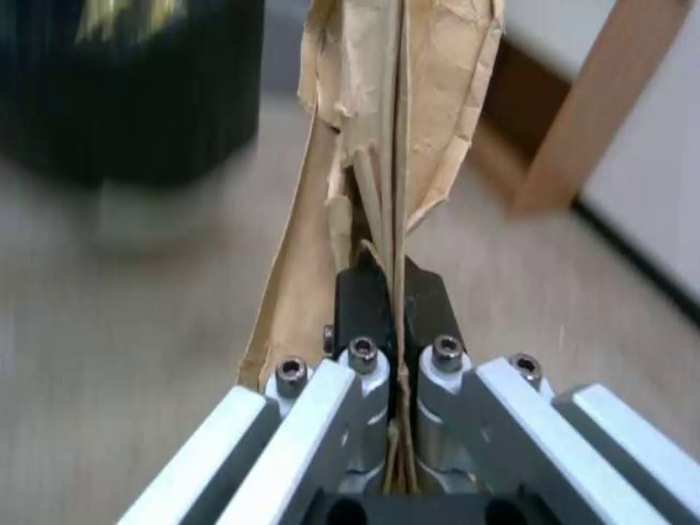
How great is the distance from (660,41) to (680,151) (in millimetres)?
206

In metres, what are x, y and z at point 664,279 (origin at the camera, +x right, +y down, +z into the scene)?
(0.792, 0.031, 0.883)

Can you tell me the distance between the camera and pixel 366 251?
13.1 centimetres

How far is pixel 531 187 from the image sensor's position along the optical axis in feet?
2.703

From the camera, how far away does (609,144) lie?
3.007 ft

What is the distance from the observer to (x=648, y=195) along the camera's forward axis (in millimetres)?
904

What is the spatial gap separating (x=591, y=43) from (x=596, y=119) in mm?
171

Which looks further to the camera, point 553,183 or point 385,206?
point 553,183

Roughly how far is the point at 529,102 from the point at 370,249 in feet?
2.747

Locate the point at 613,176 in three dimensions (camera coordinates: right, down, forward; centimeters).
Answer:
(72.2, -18.0, 96.3)

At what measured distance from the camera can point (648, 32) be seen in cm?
75.6

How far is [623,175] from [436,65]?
1.076 metres

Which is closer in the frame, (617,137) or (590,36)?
(590,36)

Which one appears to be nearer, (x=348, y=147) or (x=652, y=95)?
(x=348, y=147)

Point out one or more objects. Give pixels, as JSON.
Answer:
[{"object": "scrap", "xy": [394, 110]}]

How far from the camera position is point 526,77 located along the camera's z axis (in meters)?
0.806

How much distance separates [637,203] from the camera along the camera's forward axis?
923mm

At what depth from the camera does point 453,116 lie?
0.461ft
